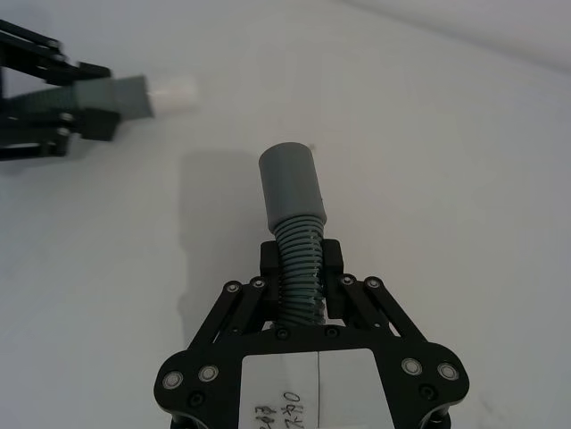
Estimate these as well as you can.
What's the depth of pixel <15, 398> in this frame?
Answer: 0.143 metres
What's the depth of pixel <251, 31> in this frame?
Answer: 0.228 metres
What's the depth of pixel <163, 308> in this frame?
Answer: 0.160 metres
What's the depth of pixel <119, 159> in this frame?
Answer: 0.187 metres
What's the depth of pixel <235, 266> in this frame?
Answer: 0.170 metres
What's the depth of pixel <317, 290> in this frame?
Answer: 0.157 metres
